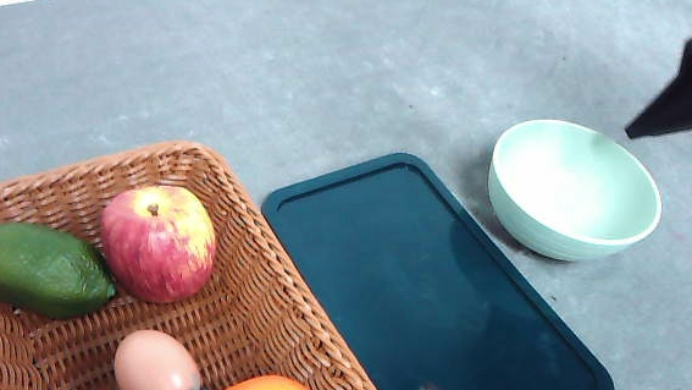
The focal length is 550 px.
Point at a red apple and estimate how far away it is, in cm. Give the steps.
Pixel: (156, 228)
Opposite edges: (149, 188), (170, 301)
Size in pixels = sqrt((170 - 149)^2 + (301 - 188)^2) = 115 px
True size: about 7.5 cm
Distance = focal length * true size / size in pixels = 550 * 7.5 / 115 = 35.9 cm
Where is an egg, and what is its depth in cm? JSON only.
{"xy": [156, 369], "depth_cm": 31.7}
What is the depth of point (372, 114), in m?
0.555
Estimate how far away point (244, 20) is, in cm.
62.3
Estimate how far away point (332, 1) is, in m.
0.669
